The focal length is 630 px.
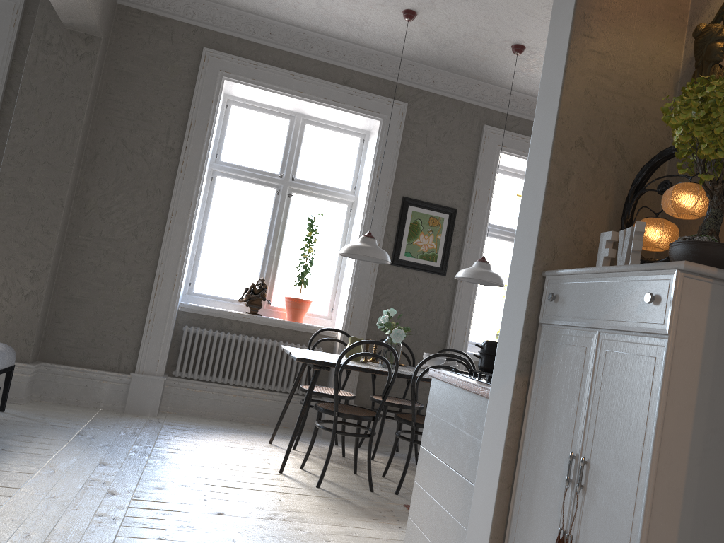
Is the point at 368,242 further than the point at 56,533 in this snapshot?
Yes

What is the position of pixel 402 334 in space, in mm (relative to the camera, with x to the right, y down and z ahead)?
(92, 428, 4231)

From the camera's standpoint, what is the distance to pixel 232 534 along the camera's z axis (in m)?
2.74

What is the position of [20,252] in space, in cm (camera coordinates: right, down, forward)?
(-267, -14, 453)

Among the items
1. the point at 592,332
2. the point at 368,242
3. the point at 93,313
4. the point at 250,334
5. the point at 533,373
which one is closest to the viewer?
the point at 592,332

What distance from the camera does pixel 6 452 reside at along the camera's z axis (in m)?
3.32

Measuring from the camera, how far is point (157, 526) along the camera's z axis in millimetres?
2686

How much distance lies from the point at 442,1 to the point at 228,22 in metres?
1.87

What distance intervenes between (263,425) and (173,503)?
228cm

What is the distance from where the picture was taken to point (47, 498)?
2.77 metres

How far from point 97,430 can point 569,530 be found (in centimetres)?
348

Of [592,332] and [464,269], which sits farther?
[464,269]

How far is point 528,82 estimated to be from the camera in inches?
214

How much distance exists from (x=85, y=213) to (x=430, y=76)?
10.2 feet

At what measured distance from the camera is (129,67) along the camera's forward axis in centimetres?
496

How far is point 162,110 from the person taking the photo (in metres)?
5.02

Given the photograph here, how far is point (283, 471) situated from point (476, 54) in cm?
351

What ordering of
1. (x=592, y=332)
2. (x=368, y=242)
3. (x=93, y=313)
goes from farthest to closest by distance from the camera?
(x=93, y=313), (x=368, y=242), (x=592, y=332)

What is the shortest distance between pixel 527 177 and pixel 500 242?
26.0 ft

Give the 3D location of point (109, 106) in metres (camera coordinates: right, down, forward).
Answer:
(-2.20, -1.30, 4.91)

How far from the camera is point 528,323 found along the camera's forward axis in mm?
2081

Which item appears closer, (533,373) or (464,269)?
(533,373)

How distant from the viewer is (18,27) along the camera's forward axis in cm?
473
